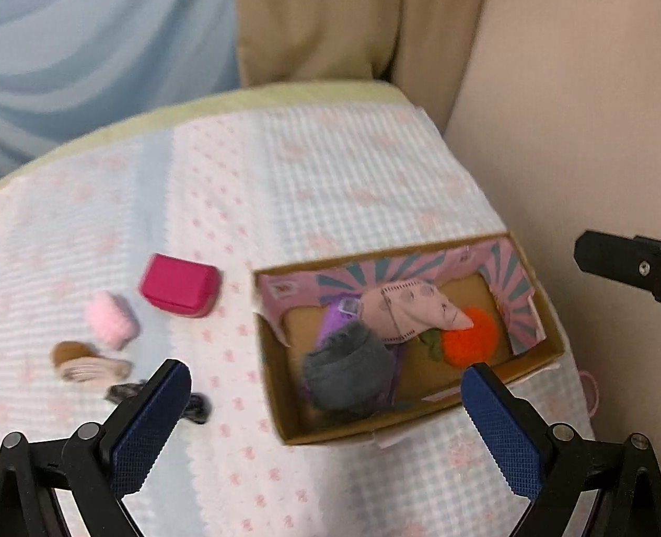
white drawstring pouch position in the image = White drawstring pouch not found.
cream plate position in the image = No cream plate in this image.
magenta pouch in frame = True.
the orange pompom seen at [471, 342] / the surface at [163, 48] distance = 1005 mm.
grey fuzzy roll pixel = [348, 376]
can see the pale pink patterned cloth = True.
